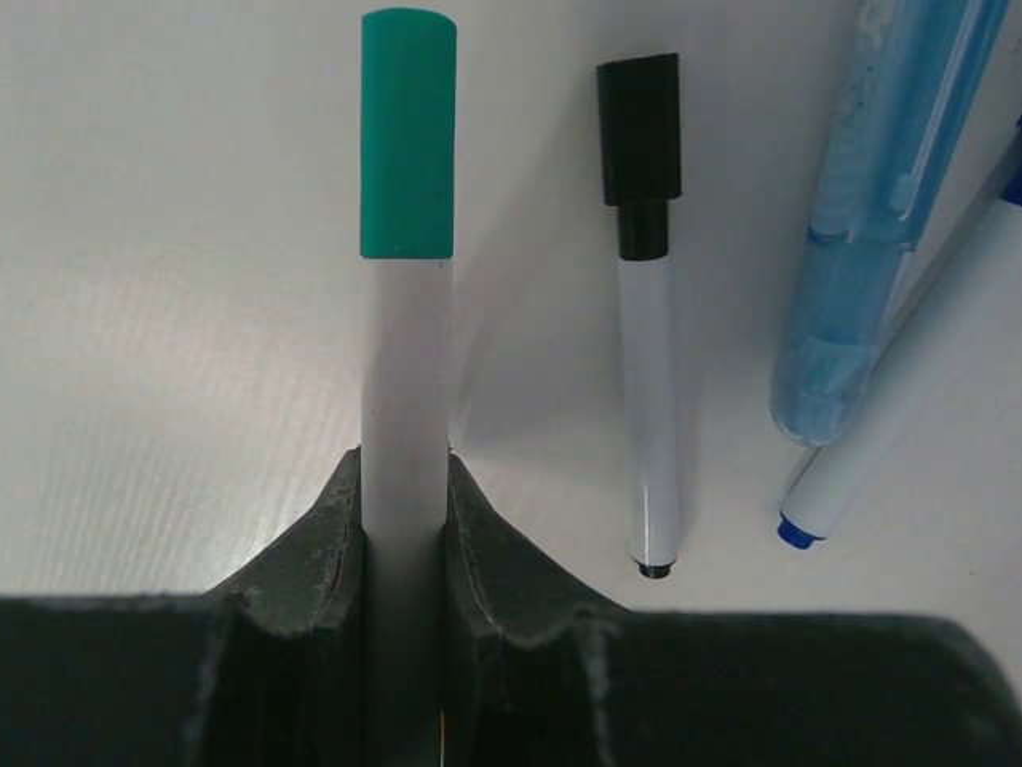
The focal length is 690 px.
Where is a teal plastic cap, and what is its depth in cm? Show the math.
Position in the image: (409, 35)
Endpoints: (361, 133), (453, 134)
Apparent size = √((453 − 361)² + (134 − 133)²) = 92 px
Actual size ≈ 1.1 cm
Depth = focal length × actual size / apparent size = 690 × 1.1 / 92 = 8.3 cm
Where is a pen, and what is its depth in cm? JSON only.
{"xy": [922, 39], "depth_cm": 9.1}
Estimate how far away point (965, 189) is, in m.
0.11
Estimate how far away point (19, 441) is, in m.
0.19
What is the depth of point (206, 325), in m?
0.16
